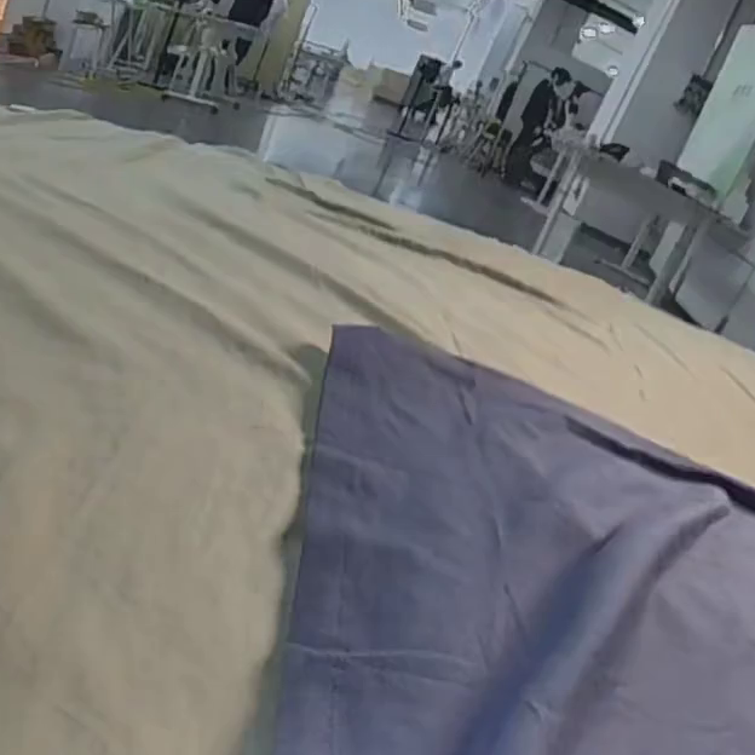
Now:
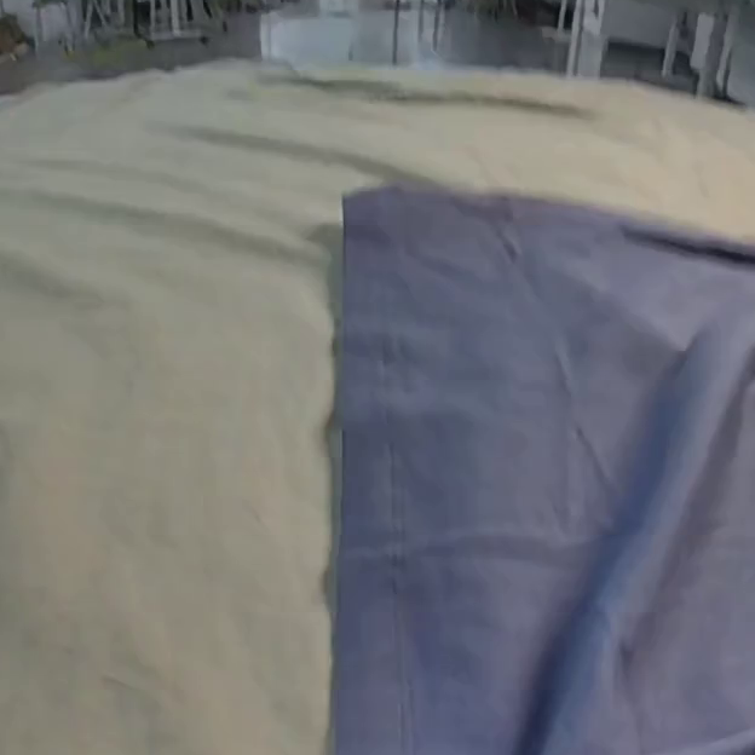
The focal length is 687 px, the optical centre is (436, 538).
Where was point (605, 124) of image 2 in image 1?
[567, 312]
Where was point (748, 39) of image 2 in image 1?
[709, 253]
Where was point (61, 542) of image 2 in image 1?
[30, 573]
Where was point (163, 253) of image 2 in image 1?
[161, 326]
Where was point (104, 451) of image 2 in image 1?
[83, 500]
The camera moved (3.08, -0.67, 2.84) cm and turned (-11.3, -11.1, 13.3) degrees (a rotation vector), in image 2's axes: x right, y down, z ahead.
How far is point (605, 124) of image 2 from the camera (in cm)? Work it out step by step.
In image 1: (567, 312)
Lens distortion: too large to triangulate
Estimated depth ≈ 68.9 cm
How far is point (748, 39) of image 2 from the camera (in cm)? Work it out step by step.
In image 1: (709, 253)
Lens distortion: too large to triangulate
Estimated depth ≈ 314.9 cm
